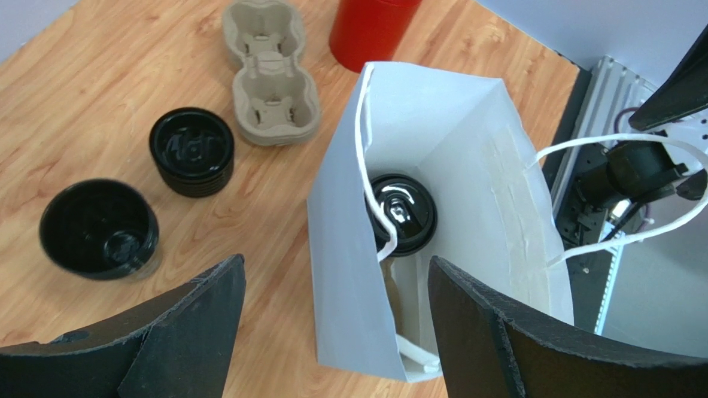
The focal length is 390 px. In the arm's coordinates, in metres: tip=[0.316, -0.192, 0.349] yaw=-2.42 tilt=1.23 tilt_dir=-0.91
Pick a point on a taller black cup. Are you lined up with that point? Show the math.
Taller black cup: pixel (99, 228)
Where the gripper would land, going straight down: (287, 331)
Gap right in the picture ≈ -0.201 m
Gap up in the picture ≈ 0.092 m
Picture right, in the arm's axes = (cos(yaw), sin(yaw)) = (cos(-2.42), sin(-2.42)) = (-0.751, -0.661)
Picture up, in the arm's axes = (-sin(yaw), cos(yaw)) = (0.661, -0.751)
Move = gap right · picture right + gap up · picture up = -0.201 · (-0.751, -0.661) + 0.092 · (0.661, -0.751) = (0.212, 0.064) m
Goal = tip + move = (0.316, -0.192) + (0.212, 0.064) = (0.528, -0.128) m
Length of the move = √(0.212² + 0.064²) = 0.221 m
Lined up (within 0.02 m)? 0.221 ≥ 0.02, so no
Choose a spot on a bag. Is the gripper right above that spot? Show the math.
Bag: pixel (431, 121)
Where the gripper would land, going straight down: (287, 331)
Gap right in the picture ≈ 0.109 m
Gap up in the picture ≈ 0.171 m
Picture right, in the arm's axes = (cos(yaw), sin(yaw)) = (cos(-2.42), sin(-2.42)) = (-0.751, -0.661)
Picture up, in the arm's axes = (-sin(yaw), cos(yaw)) = (0.661, -0.751)
Move = gap right · picture right + gap up · picture up = 0.109 · (-0.751, -0.661) + 0.171 · (0.661, -0.751) = (0.031, -0.200) m
Goal = tip + move = (0.316, -0.192) + (0.031, -0.200) = (0.347, -0.392) m
Length of the move = √(0.031² + (-0.200)²) = 0.202 m
Lined up (within 0.02 m)? 0.202 ≥ 0.02, so no
